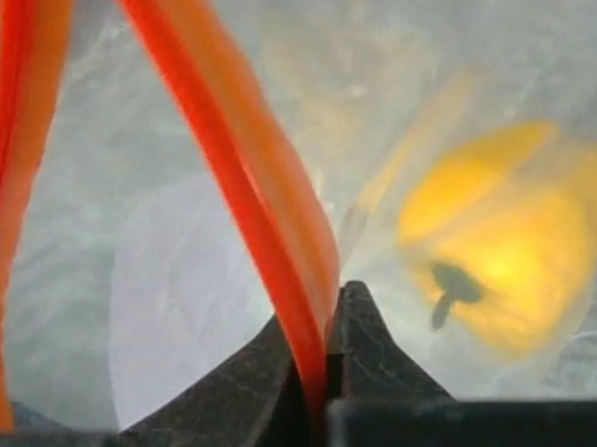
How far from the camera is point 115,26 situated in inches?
17.21

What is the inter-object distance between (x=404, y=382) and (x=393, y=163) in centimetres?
29.8

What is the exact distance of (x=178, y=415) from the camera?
88 millimetres

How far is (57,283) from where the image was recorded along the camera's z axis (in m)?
0.492

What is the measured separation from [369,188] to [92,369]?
217 mm

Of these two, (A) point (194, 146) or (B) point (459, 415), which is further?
(A) point (194, 146)

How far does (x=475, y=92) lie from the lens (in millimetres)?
361

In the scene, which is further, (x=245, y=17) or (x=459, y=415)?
(x=245, y=17)

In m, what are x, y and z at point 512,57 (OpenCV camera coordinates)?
(0.097, -0.075, 0.350)

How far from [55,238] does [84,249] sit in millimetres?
21

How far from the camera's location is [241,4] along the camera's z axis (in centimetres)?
40.2

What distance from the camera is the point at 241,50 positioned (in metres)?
0.407

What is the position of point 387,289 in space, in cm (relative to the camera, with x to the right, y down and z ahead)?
(4.6, 3.3, 39.7)

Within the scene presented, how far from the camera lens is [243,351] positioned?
108 millimetres

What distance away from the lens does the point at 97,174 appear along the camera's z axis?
0.462 metres

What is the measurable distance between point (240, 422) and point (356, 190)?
0.317 metres

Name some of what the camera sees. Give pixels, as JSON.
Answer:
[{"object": "red-orange zipper strip", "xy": [196, 73]}]

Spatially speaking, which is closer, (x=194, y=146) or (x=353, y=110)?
(x=353, y=110)
